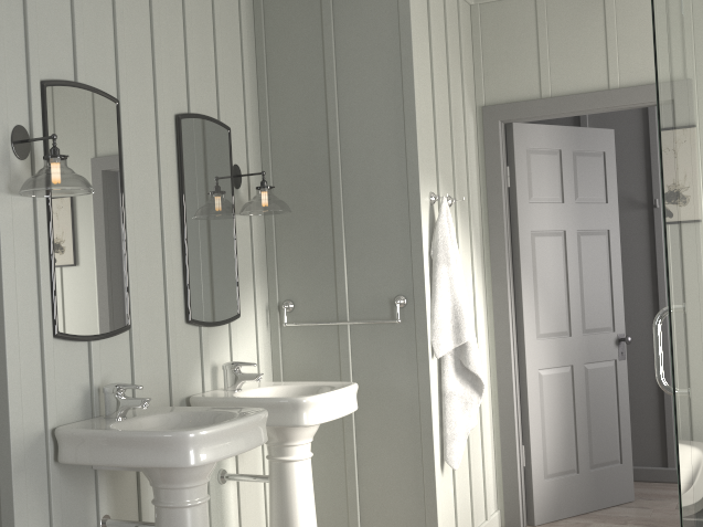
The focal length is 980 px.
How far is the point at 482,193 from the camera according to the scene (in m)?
5.18

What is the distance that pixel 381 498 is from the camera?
4.32m

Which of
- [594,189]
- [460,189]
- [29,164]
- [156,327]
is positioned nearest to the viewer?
[29,164]

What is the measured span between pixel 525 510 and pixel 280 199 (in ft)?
6.94

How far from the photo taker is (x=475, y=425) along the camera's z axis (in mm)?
4395

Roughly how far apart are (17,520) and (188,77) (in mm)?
1907

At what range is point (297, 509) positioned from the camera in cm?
381

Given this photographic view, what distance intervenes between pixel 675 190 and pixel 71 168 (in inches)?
77.5

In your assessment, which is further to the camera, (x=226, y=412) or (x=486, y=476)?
(x=486, y=476)

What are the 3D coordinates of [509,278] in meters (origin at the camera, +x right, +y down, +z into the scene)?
(0.81, 0.08, 5.15)

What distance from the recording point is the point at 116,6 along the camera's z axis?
3510 mm

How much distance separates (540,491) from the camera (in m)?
5.17

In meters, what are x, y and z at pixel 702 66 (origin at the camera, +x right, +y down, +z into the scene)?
(0.71, -0.40, 2.07)

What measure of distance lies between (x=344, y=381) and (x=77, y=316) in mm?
1512

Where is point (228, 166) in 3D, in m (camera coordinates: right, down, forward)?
(-0.53, -0.42, 4.21)

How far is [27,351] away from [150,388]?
69 centimetres

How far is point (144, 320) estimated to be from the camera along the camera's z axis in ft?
11.7

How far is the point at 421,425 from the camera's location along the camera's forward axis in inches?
167

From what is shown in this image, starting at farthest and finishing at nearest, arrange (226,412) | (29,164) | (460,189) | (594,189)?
(594,189) > (460,189) > (226,412) > (29,164)

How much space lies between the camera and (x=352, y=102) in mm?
4368

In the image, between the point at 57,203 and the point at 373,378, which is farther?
the point at 373,378

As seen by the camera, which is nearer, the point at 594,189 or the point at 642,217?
the point at 594,189

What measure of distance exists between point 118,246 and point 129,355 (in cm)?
40
